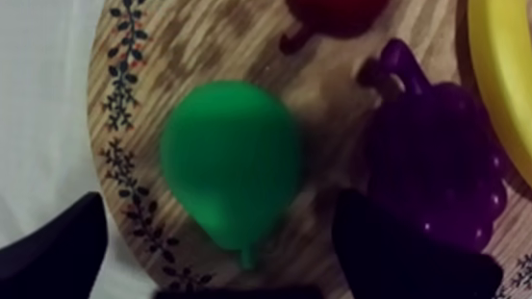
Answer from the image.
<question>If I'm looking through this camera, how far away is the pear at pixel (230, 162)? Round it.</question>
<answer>approx. 0.15 meters</answer>
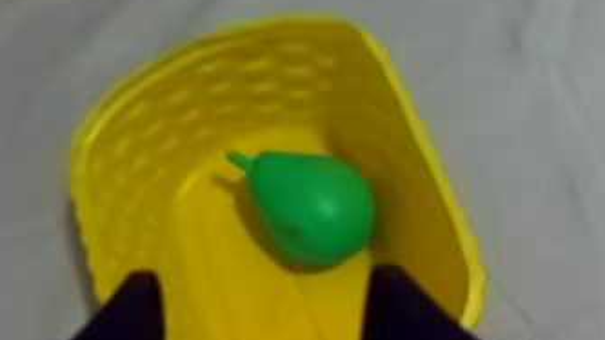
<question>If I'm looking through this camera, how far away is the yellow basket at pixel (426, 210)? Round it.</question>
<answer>approx. 0.37 meters</answer>
